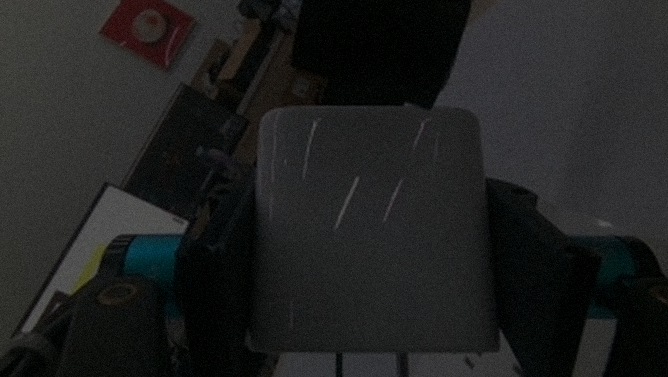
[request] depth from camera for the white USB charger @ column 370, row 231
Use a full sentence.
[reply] From where the picture was taken, the white USB charger @ column 370, row 231 is about 3.1 inches away.
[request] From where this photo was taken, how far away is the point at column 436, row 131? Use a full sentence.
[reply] The camera is separated from the point at column 436, row 131 by 3.4 inches.
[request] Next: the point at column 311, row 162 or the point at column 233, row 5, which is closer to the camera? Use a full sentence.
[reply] The point at column 311, row 162 and the point at column 233, row 5 differ in depth, and the closer of them is the point at column 311, row 162.
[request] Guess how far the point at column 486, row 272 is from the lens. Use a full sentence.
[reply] Relative to the camera, the point at column 486, row 272 sits at a depth of 3.1 inches.
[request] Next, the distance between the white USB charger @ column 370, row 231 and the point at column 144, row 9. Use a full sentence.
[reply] A string stretched from the white USB charger @ column 370, row 231 to the point at column 144, row 9 would measure 148.7 inches.
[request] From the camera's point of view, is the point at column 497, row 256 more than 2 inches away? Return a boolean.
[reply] true
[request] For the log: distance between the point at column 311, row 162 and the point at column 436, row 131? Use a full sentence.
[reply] The real-world distance between the point at column 311, row 162 and the point at column 436, row 131 is approximately 0.9 inches.
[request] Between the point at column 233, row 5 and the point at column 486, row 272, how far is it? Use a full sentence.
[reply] The direct distance between the point at column 486, row 272 and the point at column 233, row 5 works out to 150.3 inches.
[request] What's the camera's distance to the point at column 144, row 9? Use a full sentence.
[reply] The distance from the camera to the point at column 144, row 9 is 131.1 inches.
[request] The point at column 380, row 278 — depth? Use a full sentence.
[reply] The depth of the point at column 380, row 278 is 3.0 inches.
